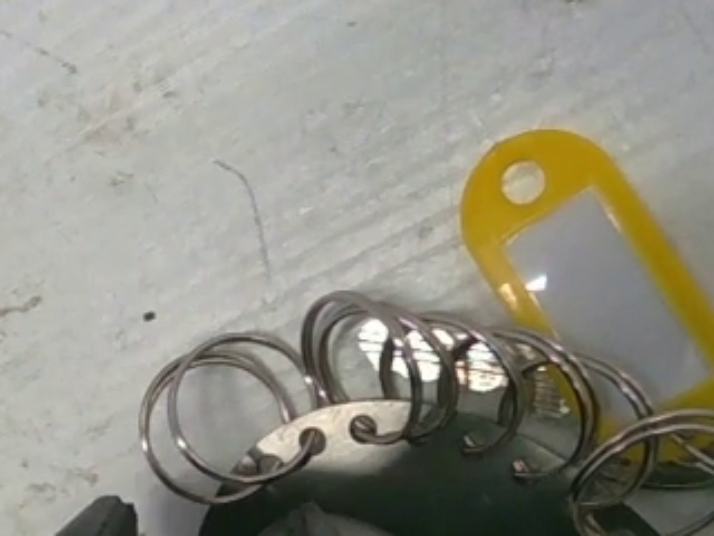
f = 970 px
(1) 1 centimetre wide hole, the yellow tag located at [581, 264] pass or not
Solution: No.
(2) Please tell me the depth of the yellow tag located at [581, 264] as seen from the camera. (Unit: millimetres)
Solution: ~132 millimetres.
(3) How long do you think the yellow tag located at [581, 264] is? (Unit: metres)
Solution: ~0.043 metres.
